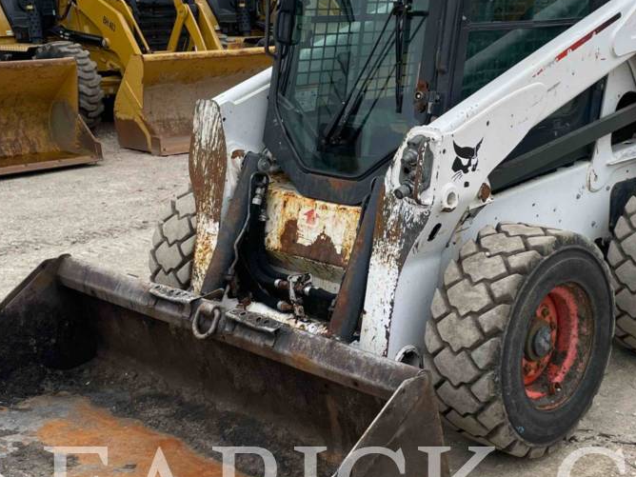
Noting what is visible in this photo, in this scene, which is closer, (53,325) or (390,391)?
(390,391)

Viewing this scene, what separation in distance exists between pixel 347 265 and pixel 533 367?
780 millimetres

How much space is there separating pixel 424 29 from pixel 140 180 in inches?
216

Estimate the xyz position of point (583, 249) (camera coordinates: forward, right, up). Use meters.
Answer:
(3.83, 0.97, -0.04)

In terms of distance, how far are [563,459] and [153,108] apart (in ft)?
23.5

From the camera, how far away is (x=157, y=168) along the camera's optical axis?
958 centimetres

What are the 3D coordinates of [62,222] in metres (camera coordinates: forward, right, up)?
(7.65, -1.79, 0.12)

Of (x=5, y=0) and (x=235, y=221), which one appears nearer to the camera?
(x=235, y=221)

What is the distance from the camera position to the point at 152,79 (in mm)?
10270

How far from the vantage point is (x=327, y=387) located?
12.0ft

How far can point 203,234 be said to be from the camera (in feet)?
14.6

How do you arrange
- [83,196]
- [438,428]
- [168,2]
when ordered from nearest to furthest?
[438,428]
[83,196]
[168,2]

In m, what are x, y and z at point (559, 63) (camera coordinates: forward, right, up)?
(4.04, 0.93, 0.67)

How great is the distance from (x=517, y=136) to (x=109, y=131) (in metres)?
8.09

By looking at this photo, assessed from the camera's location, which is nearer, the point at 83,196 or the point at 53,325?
the point at 53,325

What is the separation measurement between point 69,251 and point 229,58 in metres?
4.18

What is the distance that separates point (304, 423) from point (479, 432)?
2.04 feet

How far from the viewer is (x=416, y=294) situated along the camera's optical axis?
3752 millimetres

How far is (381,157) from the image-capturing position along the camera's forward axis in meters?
4.05

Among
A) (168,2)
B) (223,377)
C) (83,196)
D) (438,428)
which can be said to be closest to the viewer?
(438,428)

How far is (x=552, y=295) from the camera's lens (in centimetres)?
387

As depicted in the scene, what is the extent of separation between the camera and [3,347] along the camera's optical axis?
435cm

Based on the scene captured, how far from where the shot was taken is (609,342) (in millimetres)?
4039
